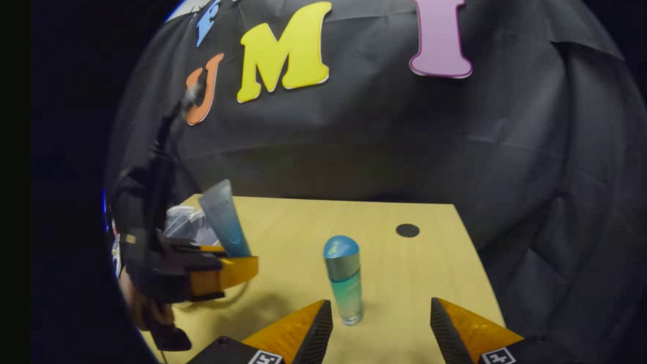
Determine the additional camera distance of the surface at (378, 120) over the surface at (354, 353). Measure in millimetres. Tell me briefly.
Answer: Estimated 338 millimeters.
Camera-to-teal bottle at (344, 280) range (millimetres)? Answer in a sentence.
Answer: It's about 223 millimeters away.
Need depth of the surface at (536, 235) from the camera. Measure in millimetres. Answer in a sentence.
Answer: The camera is 547 millimeters from the surface at (536, 235).
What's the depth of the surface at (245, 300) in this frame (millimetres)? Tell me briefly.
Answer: 336 millimeters from the camera.
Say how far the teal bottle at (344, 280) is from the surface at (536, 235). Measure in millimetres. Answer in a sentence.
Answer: I'd say 825 millimeters.
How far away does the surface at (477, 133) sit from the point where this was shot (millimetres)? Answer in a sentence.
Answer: The depth is 492 millimeters.
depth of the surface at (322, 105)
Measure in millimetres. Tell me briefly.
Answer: Maybe 590 millimeters.
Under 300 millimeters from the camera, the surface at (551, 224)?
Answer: Nope
